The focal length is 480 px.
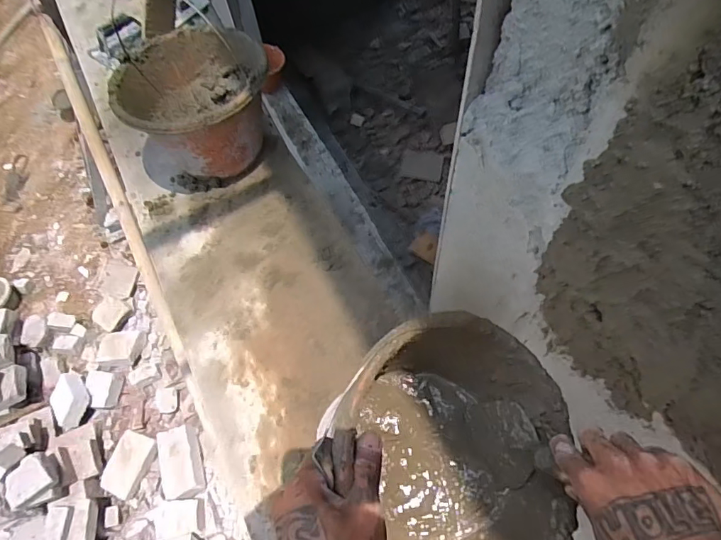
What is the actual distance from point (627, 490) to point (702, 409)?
31.0cm

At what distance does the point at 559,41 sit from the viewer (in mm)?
554

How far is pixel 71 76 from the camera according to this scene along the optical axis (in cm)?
152.9

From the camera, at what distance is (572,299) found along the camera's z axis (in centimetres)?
71.8

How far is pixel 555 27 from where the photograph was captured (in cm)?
54.9

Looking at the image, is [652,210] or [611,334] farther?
[611,334]

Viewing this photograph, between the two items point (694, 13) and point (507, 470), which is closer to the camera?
point (694, 13)

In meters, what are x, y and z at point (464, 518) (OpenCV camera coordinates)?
(0.105, 0.251, 0.486)

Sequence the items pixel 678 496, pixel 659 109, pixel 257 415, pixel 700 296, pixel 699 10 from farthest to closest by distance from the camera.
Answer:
pixel 257 415 > pixel 700 296 > pixel 659 109 > pixel 699 10 > pixel 678 496

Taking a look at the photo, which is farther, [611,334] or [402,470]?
[611,334]

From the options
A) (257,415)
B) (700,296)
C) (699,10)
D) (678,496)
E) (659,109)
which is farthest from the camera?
(257,415)

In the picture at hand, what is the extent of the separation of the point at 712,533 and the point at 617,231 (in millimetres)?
333

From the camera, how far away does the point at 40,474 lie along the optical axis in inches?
92.28

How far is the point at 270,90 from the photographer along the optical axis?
2.49m

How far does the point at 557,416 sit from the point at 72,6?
1420 mm

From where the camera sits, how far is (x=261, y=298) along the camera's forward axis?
0.73 metres

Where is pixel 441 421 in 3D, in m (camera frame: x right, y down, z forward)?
(0.089, 0.168, 0.534)

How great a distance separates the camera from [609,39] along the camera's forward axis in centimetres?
48.1

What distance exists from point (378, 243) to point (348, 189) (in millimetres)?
314

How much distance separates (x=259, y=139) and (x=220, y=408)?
1.571ft

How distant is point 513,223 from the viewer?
784 mm

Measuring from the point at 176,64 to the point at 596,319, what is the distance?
802 millimetres

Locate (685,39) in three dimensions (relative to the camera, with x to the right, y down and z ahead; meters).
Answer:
(0.265, -0.189, 0.393)
